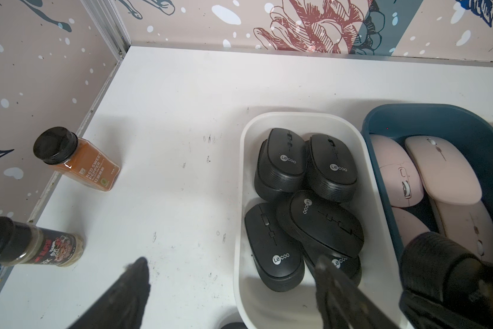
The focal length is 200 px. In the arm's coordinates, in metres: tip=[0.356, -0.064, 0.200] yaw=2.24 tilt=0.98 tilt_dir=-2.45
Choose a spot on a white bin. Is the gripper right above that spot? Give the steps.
White bin: at (273, 312)
Going straight down, the gripper lands at: (233, 269)
Error right in the image ≈ 0.048 m
Error up in the image ≈ -0.041 m
Image right, in the arm's axes = (cos(yaw), sin(yaw)) = (cos(2.24), sin(2.24)) = (-0.620, 0.784)
Image up, in the arm's axes = (-sin(yaw), cos(yaw)) = (-0.784, -0.620)
Move = error right × image right + error up × image up = 0.048 × (-0.620, 0.784) + (-0.041) × (-0.784, -0.620) = (0.002, 0.063) m
Goal = tip + move = (0.356, -0.064) + (0.002, 0.063) = (0.358, -0.001) m
Length of the move = √(0.002² + 0.063²) = 0.063 m
Lined up (within 0.02 m)? 0.063 ≥ 0.02, so no
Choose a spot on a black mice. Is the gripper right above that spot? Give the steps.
Black mice: at (277, 256)
Going straight down, the gripper lands at: (233, 269)
Error right in the image ≈ 0.053 m
Error up in the image ≈ 0.012 m
Image right, in the arm's axes = (cos(yaw), sin(yaw)) = (cos(2.24), sin(2.24)) = (-0.620, 0.784)
Image up, in the arm's axes = (-sin(yaw), cos(yaw)) = (-0.784, -0.620)
Move = error right × image right + error up × image up = 0.053 × (-0.620, 0.784) + 0.012 × (-0.784, -0.620) = (-0.042, 0.034) m
Goal = tip + move = (0.356, -0.064) + (-0.042, 0.034) = (0.314, -0.030) m
Length of the move = √((-0.042)² + 0.034²) = 0.054 m
Lined up (within 0.02 m)? 0.054 ≥ 0.02, so no
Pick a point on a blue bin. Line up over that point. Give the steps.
Blue bin: at (448, 122)
Going straight down, the gripper lands at: (233, 269)
Error right in the image ≈ 0.310 m
Error up in the image ≈ 0.172 m
Image right, in the arm's axes = (cos(yaw), sin(yaw)) = (cos(2.24), sin(2.24)) = (-0.620, 0.784)
Image up, in the arm's axes = (-sin(yaw), cos(yaw)) = (-0.784, -0.620)
Move = error right × image right + error up × image up = 0.310 × (-0.620, 0.784) + 0.172 × (-0.784, -0.620) = (-0.327, 0.136) m
Goal = tip + move = (0.356, -0.064) + (-0.327, 0.136) = (0.029, 0.072) m
Length of the move = √((-0.327)² + 0.136²) = 0.354 m
Lined up before the move (within 0.02 m)? 0.354 ≥ 0.02, so no
